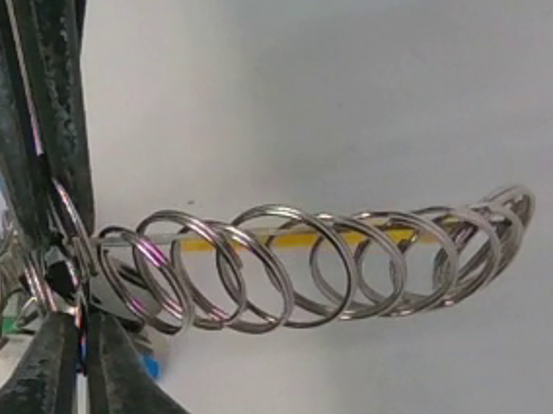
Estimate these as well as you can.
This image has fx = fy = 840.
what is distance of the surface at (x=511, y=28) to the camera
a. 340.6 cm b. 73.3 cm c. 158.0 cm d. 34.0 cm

d. 34.0 cm

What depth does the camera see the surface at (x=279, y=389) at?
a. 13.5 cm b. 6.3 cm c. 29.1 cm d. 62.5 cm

c. 29.1 cm

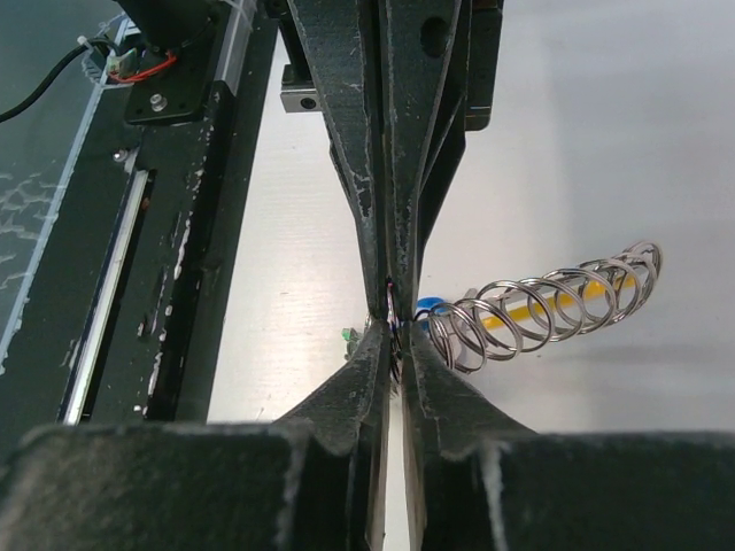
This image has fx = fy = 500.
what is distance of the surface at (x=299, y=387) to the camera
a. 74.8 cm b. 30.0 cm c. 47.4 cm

b. 30.0 cm

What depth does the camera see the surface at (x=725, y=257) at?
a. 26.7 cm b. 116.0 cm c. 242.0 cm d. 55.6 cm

a. 26.7 cm

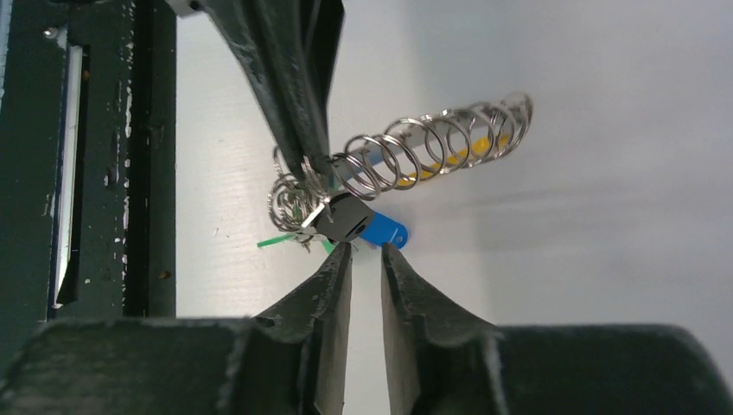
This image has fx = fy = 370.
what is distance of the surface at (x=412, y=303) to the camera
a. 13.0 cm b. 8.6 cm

b. 8.6 cm

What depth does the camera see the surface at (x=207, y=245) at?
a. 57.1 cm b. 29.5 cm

b. 29.5 cm

